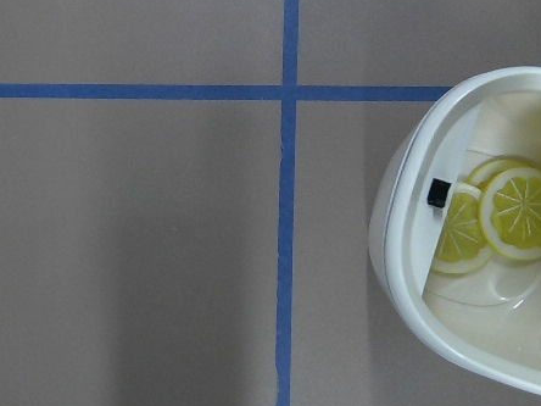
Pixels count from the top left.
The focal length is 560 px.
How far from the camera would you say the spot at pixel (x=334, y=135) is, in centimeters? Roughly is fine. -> 38
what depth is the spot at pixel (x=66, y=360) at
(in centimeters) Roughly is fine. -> 39
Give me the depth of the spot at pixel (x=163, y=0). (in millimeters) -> 385
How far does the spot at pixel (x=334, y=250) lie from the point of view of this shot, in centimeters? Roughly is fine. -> 38
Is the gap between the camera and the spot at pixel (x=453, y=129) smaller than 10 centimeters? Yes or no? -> no
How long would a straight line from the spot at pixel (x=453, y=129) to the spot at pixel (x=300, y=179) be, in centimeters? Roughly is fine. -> 15
